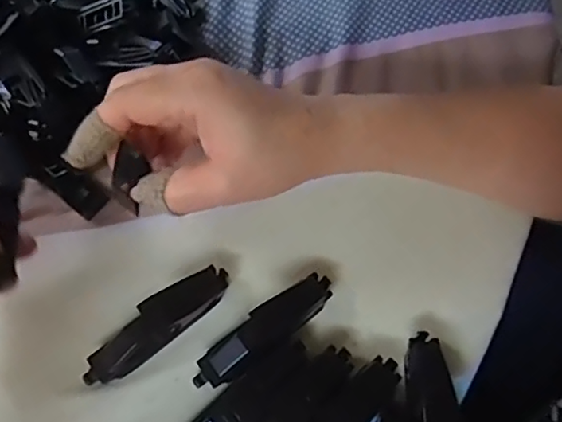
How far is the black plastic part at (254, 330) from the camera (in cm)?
29.0
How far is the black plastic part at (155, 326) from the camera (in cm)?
28.9
